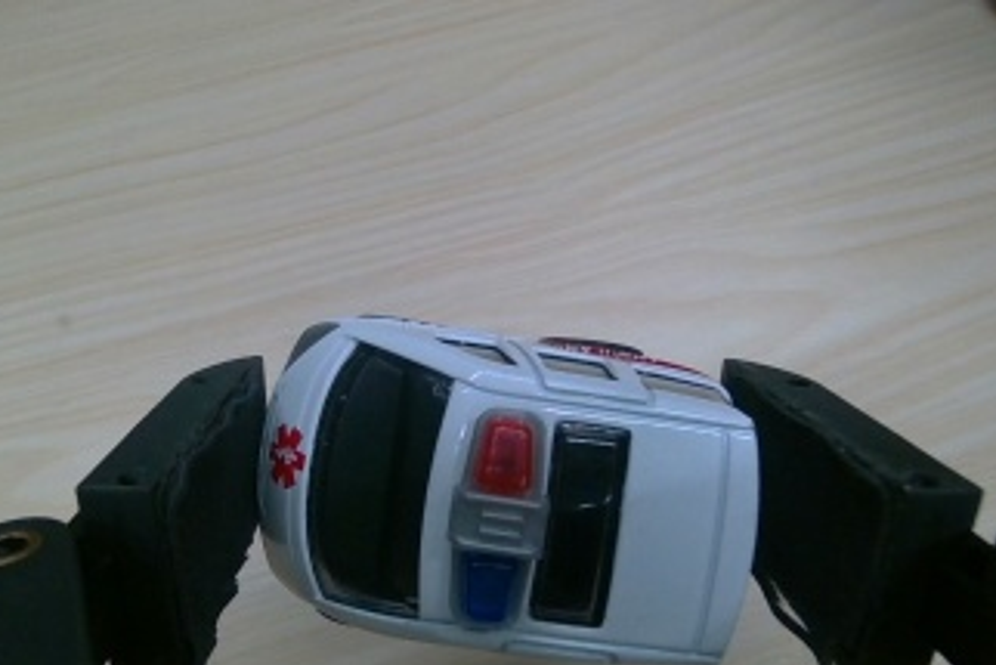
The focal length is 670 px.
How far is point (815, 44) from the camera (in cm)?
24.2
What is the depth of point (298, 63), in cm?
26.0
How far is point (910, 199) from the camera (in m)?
0.201
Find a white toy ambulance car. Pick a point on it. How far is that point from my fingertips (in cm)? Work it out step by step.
Where the fingertips would meet: pixel (497, 409), depth ≈ 11.2 cm
White toy ambulance car: pixel (511, 480), depth ≈ 6.6 cm
Ahead = object depth - fingertip depth = 6.6 - 11.2 = -4.6 cm
Right of the fingertips ≈ -0.3 cm
Down from the fingertips ≈ 0.4 cm
Total distance = sqrt(ahead^2 + right^2 + down^2) = sqrt((-4.6)^2 + (-0.3)^2 + 0.4^2) = 4.6 cm
